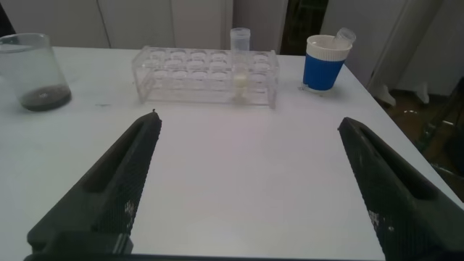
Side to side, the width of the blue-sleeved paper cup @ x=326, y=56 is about 64 mm.
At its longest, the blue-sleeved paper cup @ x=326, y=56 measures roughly 107 mm.
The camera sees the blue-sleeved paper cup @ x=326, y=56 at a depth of 405 mm.
